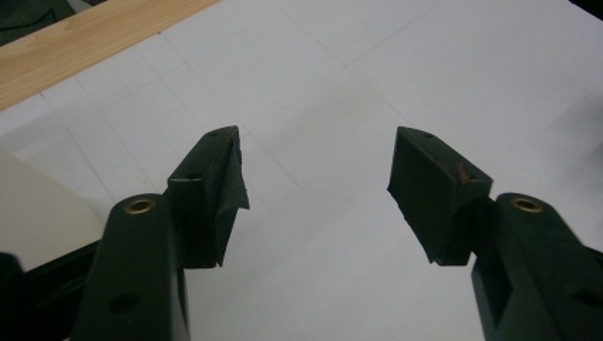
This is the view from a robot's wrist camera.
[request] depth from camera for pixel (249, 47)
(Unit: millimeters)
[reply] Estimated at 313 mm.
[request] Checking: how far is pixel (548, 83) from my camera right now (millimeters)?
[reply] Roughly 314 mm from the viewpoint.
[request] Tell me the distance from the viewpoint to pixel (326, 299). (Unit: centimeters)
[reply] The depth is 22.4 cm.
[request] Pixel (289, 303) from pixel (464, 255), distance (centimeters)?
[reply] Looks like 16.3 cm.
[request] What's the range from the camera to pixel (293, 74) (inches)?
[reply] Depth: 11.9 in.
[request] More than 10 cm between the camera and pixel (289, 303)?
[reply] yes
